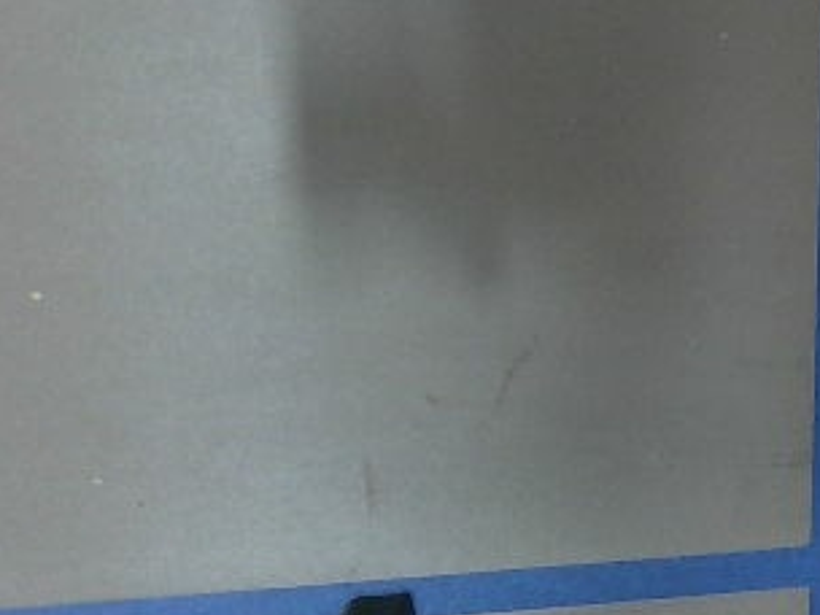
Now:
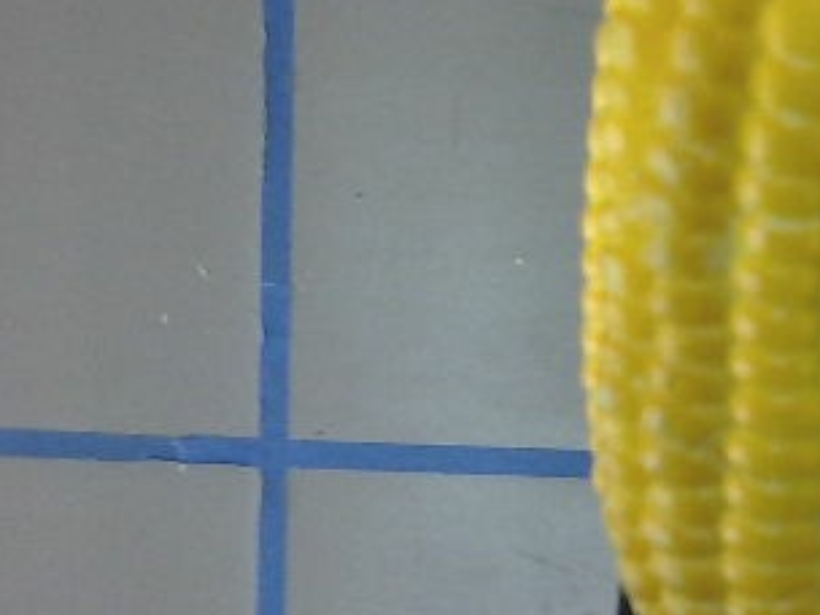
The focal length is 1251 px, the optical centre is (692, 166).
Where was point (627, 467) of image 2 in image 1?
moved
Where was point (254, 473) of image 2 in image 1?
out of view
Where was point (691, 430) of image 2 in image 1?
moved
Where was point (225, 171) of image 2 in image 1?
out of view
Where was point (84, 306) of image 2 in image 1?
out of view
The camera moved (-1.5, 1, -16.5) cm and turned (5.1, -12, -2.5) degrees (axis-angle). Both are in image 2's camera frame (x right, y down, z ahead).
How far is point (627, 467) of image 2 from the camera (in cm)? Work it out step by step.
In image 1: it moved, so can't triangulate
Estimated depth ≈ 12.2 cm
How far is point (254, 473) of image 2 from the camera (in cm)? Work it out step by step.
In image 1: out of view, so can't triangulate
Estimated depth ≈ 43.3 cm
